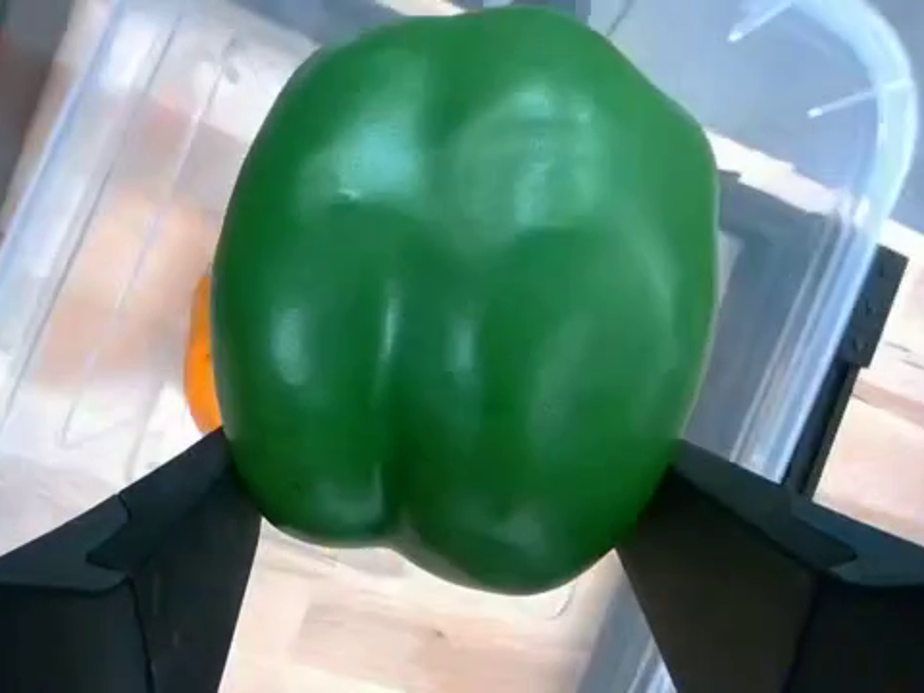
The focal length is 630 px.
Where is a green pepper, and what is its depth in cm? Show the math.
Position in the image: (464, 297)
Endpoints: (227, 217), (703, 354)
Apparent size = √((703 - 227)² + (354 - 217)²) = 495 px
Real size ≈ 6.2 cm
Depth = focal length · real size / apparent size = 630 · 6.2 / 495 = 7.9 cm
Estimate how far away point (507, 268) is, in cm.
7.1
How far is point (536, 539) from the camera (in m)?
0.076
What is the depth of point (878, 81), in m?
0.163
